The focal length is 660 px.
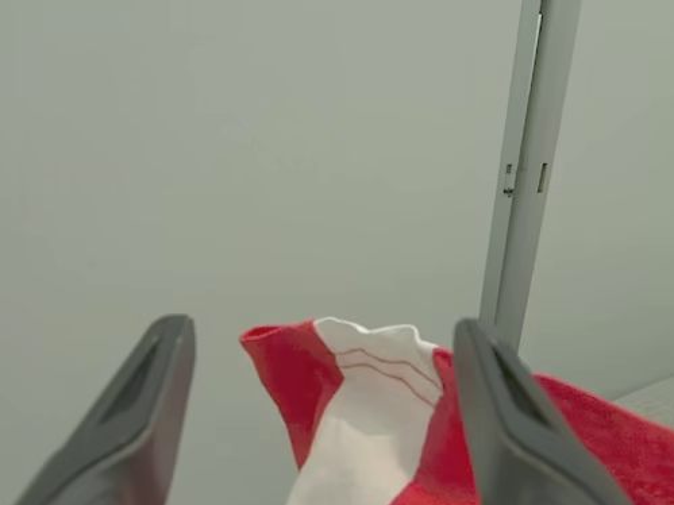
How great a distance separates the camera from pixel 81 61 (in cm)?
48.0

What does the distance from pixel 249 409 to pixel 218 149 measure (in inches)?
10.53

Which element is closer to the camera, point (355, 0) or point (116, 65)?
point (116, 65)

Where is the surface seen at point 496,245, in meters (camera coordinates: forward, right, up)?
(0.792, 0.192, 0.010)

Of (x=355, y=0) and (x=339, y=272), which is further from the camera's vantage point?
(x=339, y=272)

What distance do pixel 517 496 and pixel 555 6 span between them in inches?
29.47

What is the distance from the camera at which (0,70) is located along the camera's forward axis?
17.82 inches

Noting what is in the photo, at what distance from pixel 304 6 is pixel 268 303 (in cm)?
26.8

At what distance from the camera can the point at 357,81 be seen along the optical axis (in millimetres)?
618

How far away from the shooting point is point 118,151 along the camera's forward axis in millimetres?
515

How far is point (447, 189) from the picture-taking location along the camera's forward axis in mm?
719

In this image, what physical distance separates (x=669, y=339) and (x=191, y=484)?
803mm

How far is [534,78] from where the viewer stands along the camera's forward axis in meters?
0.754

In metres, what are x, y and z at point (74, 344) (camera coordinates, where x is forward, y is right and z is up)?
(0.542, -0.218, -0.077)

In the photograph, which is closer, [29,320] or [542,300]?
[29,320]

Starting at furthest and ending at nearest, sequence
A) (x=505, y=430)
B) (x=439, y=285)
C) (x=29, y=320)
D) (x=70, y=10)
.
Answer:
(x=439, y=285) > (x=29, y=320) > (x=70, y=10) > (x=505, y=430)

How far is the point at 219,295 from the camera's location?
0.604m

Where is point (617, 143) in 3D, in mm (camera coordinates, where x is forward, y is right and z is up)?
(847, 353, 136)

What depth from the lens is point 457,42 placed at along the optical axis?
669 mm

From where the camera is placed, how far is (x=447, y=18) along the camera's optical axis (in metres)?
0.653

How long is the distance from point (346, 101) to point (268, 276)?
177 millimetres

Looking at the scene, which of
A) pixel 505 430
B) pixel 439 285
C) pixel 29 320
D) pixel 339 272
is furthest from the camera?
pixel 439 285

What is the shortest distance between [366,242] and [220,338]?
0.589ft
